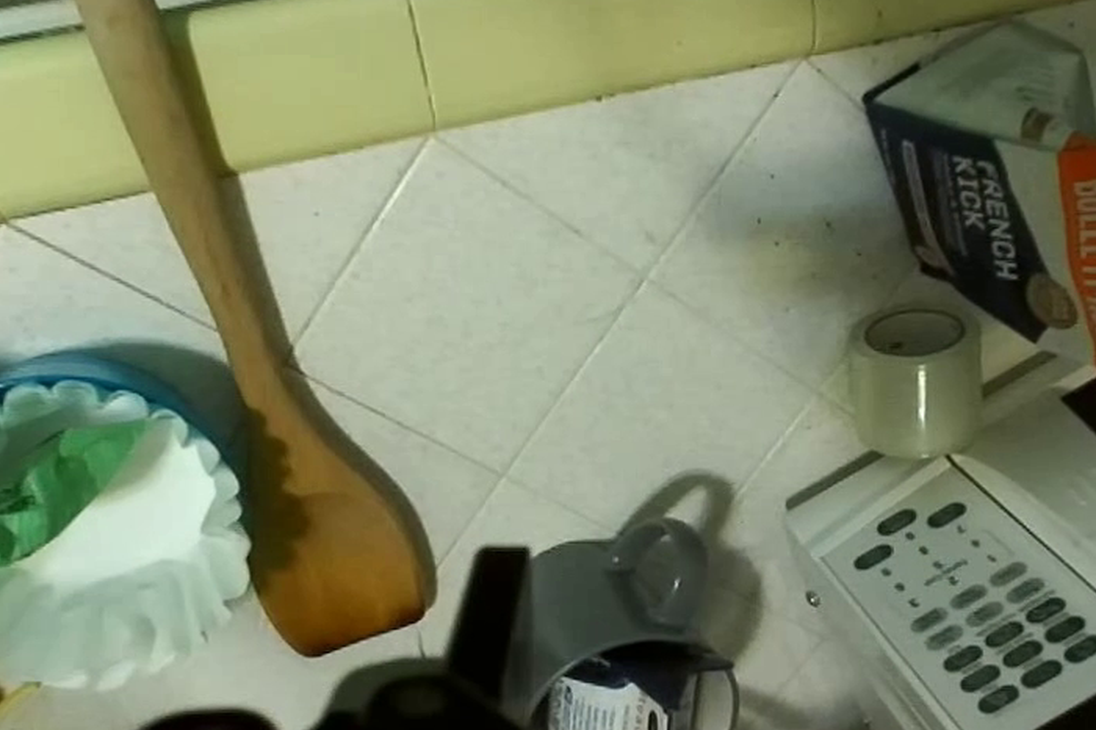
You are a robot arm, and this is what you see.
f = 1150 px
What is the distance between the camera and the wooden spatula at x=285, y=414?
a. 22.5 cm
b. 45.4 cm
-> b.
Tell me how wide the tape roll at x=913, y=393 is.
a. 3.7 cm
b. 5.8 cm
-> b.
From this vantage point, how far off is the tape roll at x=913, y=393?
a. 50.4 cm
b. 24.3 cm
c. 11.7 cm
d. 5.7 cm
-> a.
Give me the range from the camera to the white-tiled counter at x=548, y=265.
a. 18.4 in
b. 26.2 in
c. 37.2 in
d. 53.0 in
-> a.
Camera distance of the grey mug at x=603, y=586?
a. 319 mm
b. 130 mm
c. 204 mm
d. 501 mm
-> d.
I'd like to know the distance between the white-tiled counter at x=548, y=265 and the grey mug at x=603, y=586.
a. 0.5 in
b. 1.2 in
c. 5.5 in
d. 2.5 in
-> c.
